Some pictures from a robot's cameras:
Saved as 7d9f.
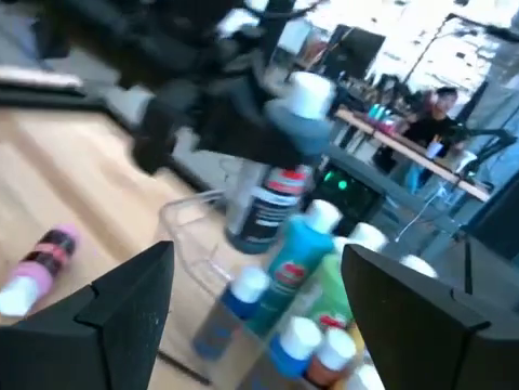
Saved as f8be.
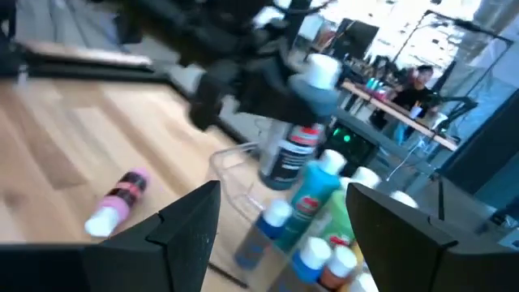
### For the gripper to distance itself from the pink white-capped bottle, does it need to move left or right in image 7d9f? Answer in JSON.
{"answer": "right"}

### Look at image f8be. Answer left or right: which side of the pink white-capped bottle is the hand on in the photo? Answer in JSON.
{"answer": "right"}

